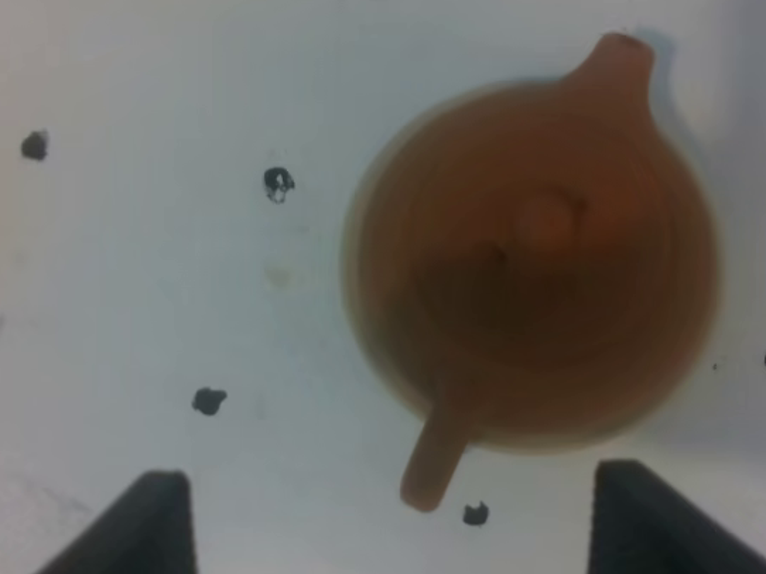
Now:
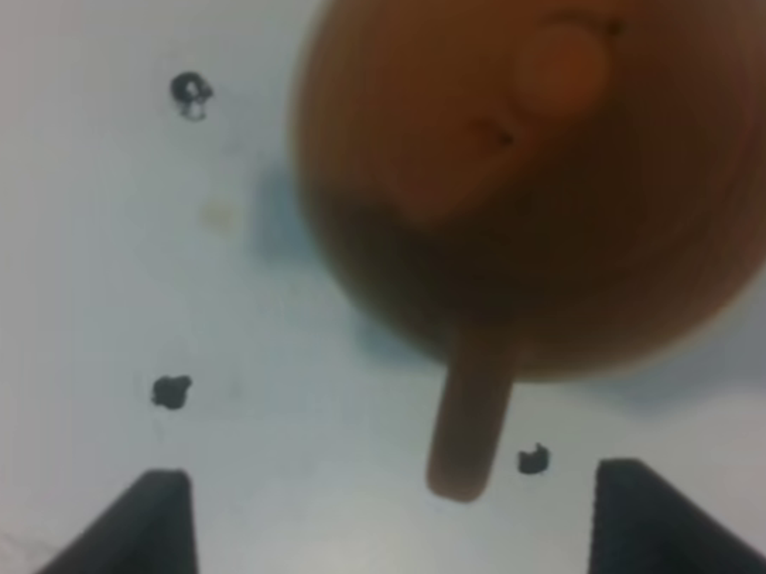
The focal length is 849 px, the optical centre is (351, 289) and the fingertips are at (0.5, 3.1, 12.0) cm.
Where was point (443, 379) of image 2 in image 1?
[428, 416]
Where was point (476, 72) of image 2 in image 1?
[493, 214]
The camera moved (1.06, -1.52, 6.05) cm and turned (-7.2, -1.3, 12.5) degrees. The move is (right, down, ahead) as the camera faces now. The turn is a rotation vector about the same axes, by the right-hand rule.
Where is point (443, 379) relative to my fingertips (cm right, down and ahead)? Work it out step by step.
In image 1: (428, 416)
Lens distortion: small
Without the rotation = (428, 416) rotated by (7.2, 1.3, -12.5) degrees = (460, 288)
Disparity in y = 288 - 379 = -91 px
Pixels from centre = 288 - 289 = -1 px
Depth = (focal length * move down - pixels from centre * move ahead) / disparity = (849 * (-1.52) - (-1) * 6.05) / (-91) = (-1290.48 - (-6.05)) / (-91) = -1284.43 / (-91) = 14.1 cm
Right of the camera = (x - centre x) * depth / focal length = (443 - 351) * 14.1 / 849 = 1.5 cm
Down from the camera = (y - centre y) * depth / focal length = (379 - 289) * 14.1 / 849 = 1.5 cm
From the fingertips = (right, down, depth) - fingertips = (1.5, 1.5, 14.1) - (0.5, 3.1, 12.0) = (1.0, -1.6, 2.1) cm
Between the fingers? no
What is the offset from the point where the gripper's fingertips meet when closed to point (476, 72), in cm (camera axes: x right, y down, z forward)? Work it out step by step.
In image 1: (493, 214)
Lens distortion: small
Without the rotation = (493, 214) rotated by (7.2, 1.3, -12.5) degrees = (484, 73)
Disparity in x = 484 - 476 = 8 px, too small to triangulate
Depth by eye ≈ 12.6 cm
Right of the camera = (x - centre x) * depth / focal length = (476 - 351) * 12.6 / 849 = 1.9 cm
Down from the camera = (y - centre y) * depth / focal length = (72 - 289) * 12.6 / 849 = -3.2 cm
From the fingertips = (right, down, depth) - fingertips = (1.9, -3.2, 12.6) - (0.5, 3.1, 12.0) = (1.4, -6.3, 0.6) cm
Between the fingers? no
